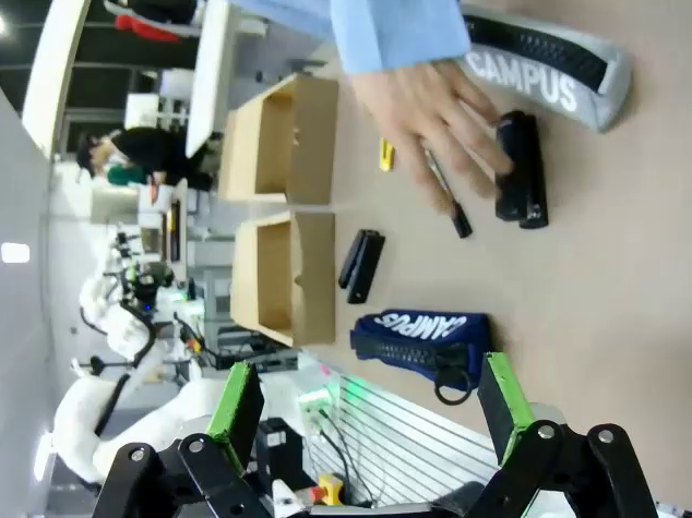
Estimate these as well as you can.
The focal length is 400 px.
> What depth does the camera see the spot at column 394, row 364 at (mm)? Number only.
449
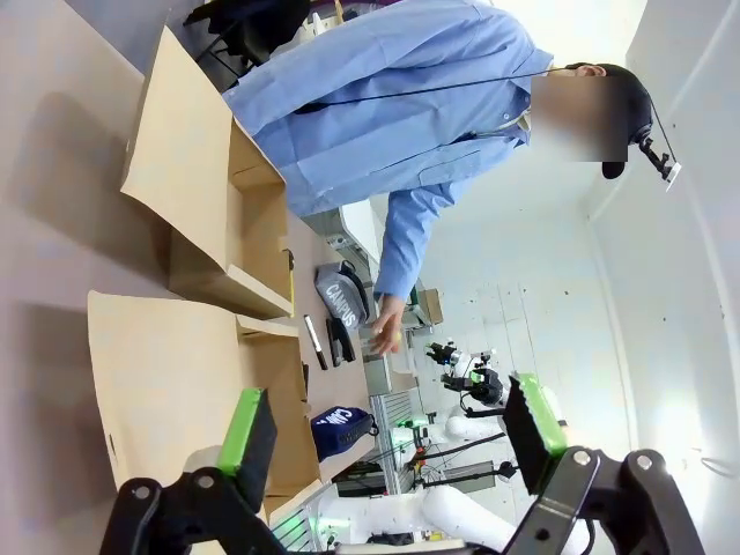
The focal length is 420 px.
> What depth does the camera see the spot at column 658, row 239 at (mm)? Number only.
2427
